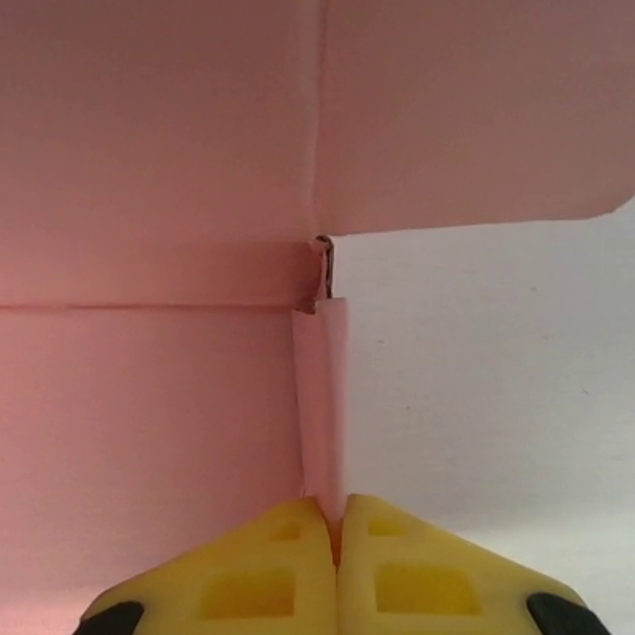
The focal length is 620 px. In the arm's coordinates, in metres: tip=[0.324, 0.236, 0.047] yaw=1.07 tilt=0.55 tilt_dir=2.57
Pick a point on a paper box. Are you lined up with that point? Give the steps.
Paper box: pixel (41, 238)
Going straight down, the gripper lands at: (321, 484)
Gap right in the image ~ -0.054 m
Gap up in the image ~ 0.049 m
Image right, in the arm's axes = (cos(yaw), sin(yaw)) = (cos(1.07), sin(1.07)) = (0.480, 0.877)
Image up, in the arm's axes = (-sin(yaw), cos(yaw)) = (-0.877, 0.480)
Move = gap right * image right + gap up * image up = -0.054 * (0.480, 0.877) + 0.049 * (-0.877, 0.480) = (-0.069, -0.024) m
Target = tip + move = (0.324, 0.236) + (-0.069, -0.024) = (0.255, 0.212) m
Length of the move = sqrt((-0.069)**2 + (-0.024)**2) = 0.073 m
Lined up (within 0.02 m)? 0.073 >= 0.02, so no
